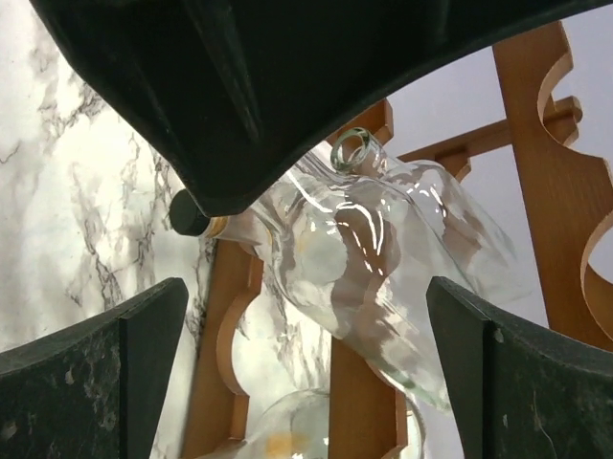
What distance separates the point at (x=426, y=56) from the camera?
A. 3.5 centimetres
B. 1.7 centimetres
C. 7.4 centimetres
C

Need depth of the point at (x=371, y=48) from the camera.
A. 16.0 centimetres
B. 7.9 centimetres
B

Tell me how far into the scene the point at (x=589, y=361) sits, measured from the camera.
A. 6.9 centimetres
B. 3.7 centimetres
A

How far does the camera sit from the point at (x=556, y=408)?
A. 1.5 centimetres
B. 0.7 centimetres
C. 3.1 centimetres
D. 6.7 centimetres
D

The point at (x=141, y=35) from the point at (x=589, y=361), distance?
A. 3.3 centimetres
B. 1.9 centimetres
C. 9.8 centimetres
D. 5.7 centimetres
C

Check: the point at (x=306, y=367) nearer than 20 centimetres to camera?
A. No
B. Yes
A

